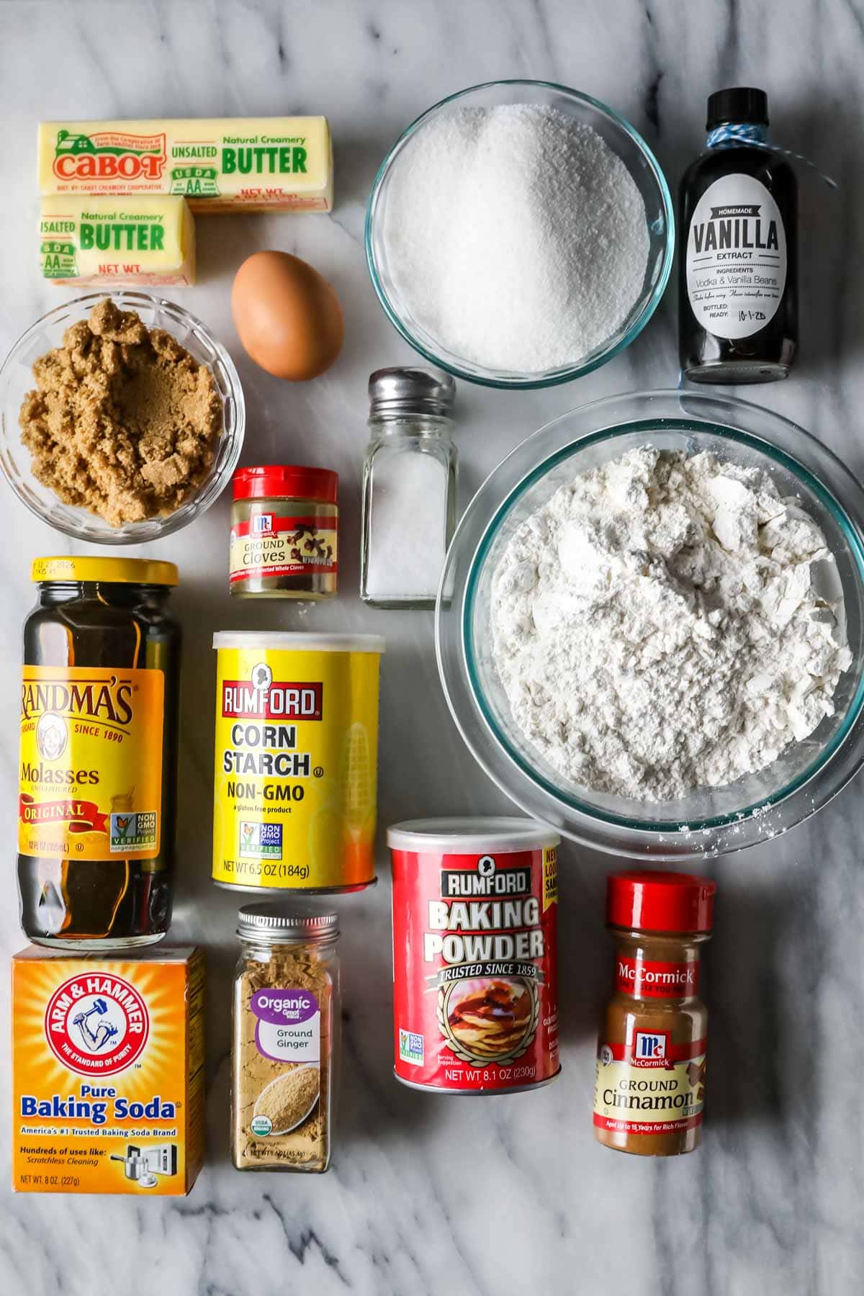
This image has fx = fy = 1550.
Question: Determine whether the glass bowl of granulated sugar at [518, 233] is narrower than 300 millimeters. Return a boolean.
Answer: True

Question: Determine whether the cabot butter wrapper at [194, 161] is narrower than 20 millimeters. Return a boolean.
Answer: False

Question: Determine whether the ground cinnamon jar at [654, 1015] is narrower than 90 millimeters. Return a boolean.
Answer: True

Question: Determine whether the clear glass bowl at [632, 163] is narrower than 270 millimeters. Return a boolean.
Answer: True

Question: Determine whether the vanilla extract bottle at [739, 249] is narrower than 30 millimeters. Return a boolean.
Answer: False

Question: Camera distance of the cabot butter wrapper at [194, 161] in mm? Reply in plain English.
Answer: The picture puts the cabot butter wrapper at [194, 161] at a depth of 640 millimeters.

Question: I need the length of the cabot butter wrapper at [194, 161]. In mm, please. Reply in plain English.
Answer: Along its longest axis, the cabot butter wrapper at [194, 161] measures 121 millimeters.

